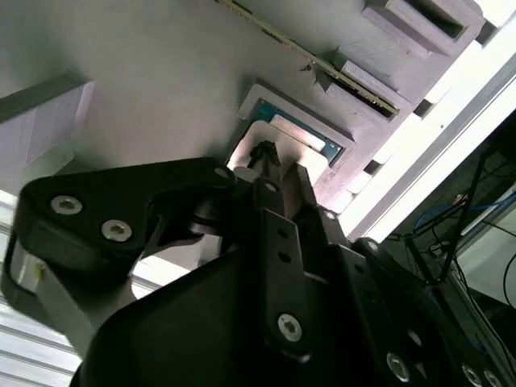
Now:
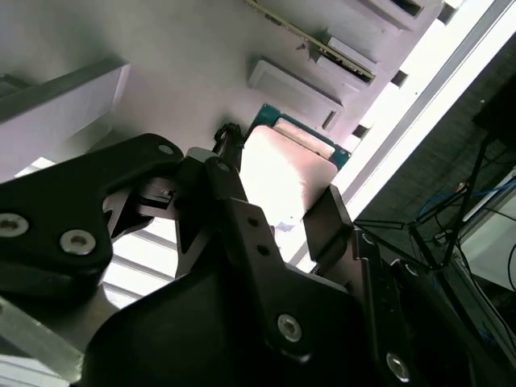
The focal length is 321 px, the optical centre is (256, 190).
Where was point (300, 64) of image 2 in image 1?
[303, 88]
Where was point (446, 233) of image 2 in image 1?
[442, 245]
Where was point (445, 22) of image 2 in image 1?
[483, 44]
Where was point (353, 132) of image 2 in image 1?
[364, 168]
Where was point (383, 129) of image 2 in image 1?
[399, 166]
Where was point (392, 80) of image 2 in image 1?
[414, 110]
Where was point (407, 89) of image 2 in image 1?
[431, 121]
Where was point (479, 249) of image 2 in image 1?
[475, 262]
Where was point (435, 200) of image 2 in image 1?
[432, 211]
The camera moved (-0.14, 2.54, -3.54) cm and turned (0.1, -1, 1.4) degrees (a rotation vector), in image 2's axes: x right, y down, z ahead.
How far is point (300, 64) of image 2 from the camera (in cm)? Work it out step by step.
Match in image 1: (303, 88)
Lens distortion: small
Without the rotation = (303, 88) rotated by (-0.1, 1, -1.4) degrees = (306, 87)
Parallax in y = 87 − 64 = 23 px
Pixels from centre = 87 − 190 = -103 px
Depth = (focal length × move down − pixels from centre × move ahead) / parallax = (321 × 2.54 − (-103) × (-3.54)) / 23 = (815.34 − 364.62) / 23 = 450.72 / 23 = 19.6 cm
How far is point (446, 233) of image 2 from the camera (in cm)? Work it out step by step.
Match in image 1: (442, 245)
Lens distortion: small
Without the rotation = (442, 245) rotated by (-0.1, 1, -1.4) degrees = (451, 241)
Parallax in y = 241 − 233 = 8 px, too small to triangulate
Estimated depth ≈ 118.9 cm
